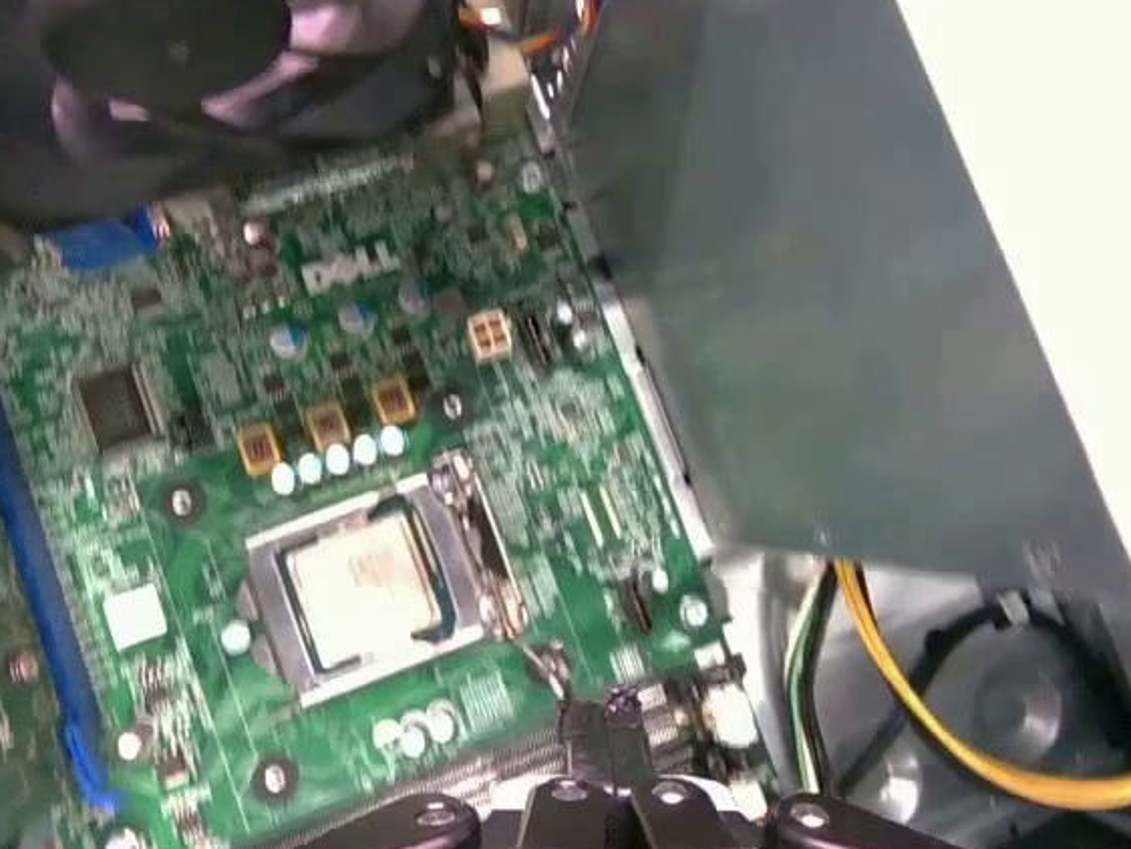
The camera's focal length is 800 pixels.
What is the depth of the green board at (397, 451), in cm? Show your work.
Real size ≈ 15.8 cm
Endpoints: (64, 580), (622, 365)
Apparent size = sqrt((622 - 64)^2 + (580 - 365)^2) = 598 px
Distance from the camera = focal length * real size / apparent size = 800 * 15.8 / 598 = 21.1 cm
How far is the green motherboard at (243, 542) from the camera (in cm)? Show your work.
Real size ≈ 15.6 cm
Endpoints: (143, 256), (338, 810)
Apparent size = sqrt((338 - 143)^2 + (810 - 256)^2) = 587 px
Distance from the camera = focal length * real size / apparent size = 800 * 15.6 / 587 = 21.3 cm
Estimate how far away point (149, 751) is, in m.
0.200
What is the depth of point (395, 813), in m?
0.103
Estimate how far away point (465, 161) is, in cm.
22.8
